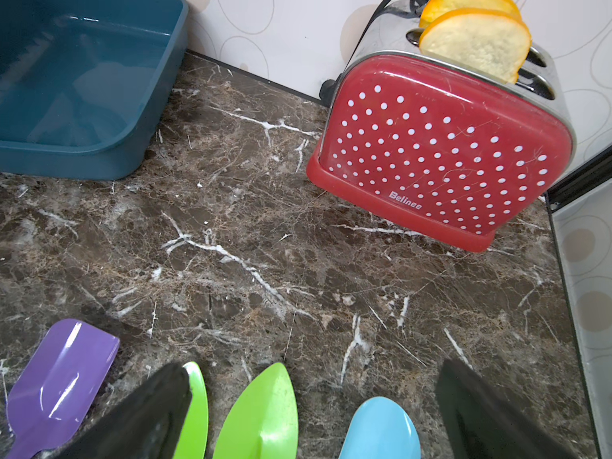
In which lateral direction, left or right, does the purple shovel sit relative to the gripper? Tell me briefly.

I'd say left.

How do I get my jaws over to the red dotted toaster? Need all three directions. (in millimetres) Tell me briefly.

The fingertips need to go 132 mm right, 30 mm up and 219 mm forward.

In the wrist camera, up or down from the end effector centerline, how far is the purple shovel, in millimetres? Tell me briefly.

Estimate: 134 mm down.

If the gripper moves 100 mm in the direction it points, is it still short of the purple shovel, or not?

Nope

